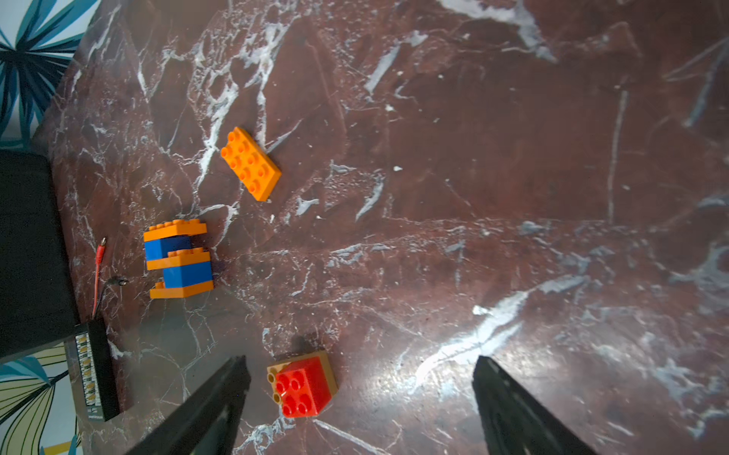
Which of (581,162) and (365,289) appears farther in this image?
(365,289)

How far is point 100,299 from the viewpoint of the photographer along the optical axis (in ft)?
1.35

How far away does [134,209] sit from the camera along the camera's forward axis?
0.35m

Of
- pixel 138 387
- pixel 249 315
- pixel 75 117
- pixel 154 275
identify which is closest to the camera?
pixel 249 315

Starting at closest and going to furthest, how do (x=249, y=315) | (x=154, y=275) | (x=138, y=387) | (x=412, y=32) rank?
(x=412, y=32) → (x=249, y=315) → (x=154, y=275) → (x=138, y=387)

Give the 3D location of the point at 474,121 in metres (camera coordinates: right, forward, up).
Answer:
(0.071, 0.157, 0.058)

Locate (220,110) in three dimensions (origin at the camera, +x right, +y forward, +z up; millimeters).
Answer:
(-141, 263, 108)

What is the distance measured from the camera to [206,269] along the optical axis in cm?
27.3

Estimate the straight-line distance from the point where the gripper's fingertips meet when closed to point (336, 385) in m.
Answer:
0.14

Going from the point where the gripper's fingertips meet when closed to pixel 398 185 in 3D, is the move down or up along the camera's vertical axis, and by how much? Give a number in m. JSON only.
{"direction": "up", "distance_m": 0.075}

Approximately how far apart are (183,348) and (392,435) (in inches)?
10.53

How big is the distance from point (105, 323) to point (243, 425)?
32.4 centimetres

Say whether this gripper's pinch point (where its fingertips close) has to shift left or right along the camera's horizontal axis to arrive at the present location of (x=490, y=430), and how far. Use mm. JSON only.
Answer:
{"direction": "right", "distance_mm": 43}

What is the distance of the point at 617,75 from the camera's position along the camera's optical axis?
0.13 m

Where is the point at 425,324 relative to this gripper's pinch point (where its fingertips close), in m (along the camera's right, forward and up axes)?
(0.045, 0.080, -0.014)

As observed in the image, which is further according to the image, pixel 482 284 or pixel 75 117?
pixel 75 117

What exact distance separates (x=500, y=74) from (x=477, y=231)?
8.7cm

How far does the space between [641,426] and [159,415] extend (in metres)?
0.49

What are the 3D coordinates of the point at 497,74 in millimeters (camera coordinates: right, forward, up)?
(82, 150, 81)

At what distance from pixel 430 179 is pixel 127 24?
0.45 m

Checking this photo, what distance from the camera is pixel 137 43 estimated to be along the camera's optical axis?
0.33 meters

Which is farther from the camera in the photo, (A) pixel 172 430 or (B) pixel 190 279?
(B) pixel 190 279

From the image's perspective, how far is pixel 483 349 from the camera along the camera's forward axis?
159 mm

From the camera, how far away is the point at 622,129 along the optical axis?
0.415ft

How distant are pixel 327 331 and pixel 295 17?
0.810ft

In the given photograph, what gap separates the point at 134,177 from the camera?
1.142 ft

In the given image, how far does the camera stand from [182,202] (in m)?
0.30
